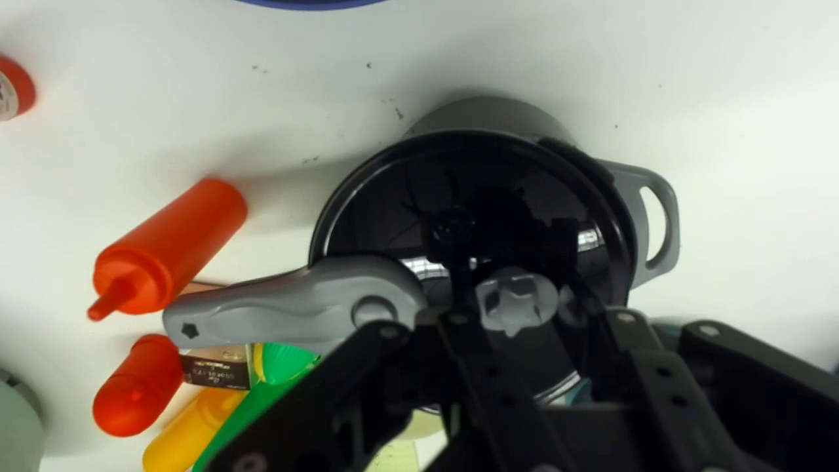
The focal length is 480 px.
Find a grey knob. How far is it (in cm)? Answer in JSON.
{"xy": [516, 303], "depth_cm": 15.8}
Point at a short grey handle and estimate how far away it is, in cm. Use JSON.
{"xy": [672, 223], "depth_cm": 18.9}
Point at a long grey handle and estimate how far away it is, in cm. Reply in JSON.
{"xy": [282, 308], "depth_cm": 17.8}
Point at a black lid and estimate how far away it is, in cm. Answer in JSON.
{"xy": [472, 183], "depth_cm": 18.0}
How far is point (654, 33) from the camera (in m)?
0.22
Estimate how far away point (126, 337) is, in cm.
34.5
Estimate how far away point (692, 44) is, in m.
0.23
